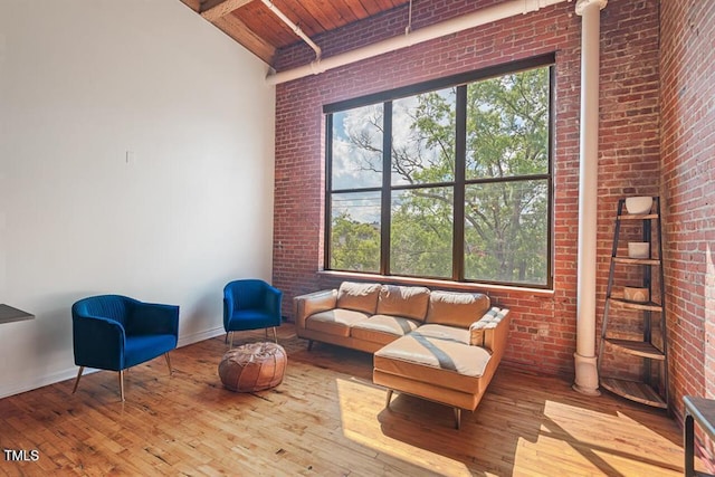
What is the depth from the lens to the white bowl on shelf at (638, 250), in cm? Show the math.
Edge pixels: (627, 250), (649, 250)
True size across the line of sight ≈ 18.3 cm
Size in pixels = 649 - 627 = 22 px
Focal length ≈ 330 px
Depth = focal length · true size / size in pixels = 330 · 18.3 / 22 = 274.5 cm
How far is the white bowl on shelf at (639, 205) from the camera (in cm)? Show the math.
Edge pixels: (624, 204), (652, 204)
True size across the line of sight ≈ 22.7 cm
Size in pixels = 652 - 624 = 28 px
Depth = focal length · true size / size in pixels = 330 · 22.7 / 28 = 267.5 cm
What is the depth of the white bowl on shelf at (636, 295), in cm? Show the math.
Edge pixels: (623, 294), (649, 295)
True size across the line of sight ≈ 21.4 cm
Size in pixels = √((649 - 623)² + (295 - 294)²) = 26 px
Depth = focal length · true size / size in pixels = 330 · 21.4 / 26 = 271.6 cm
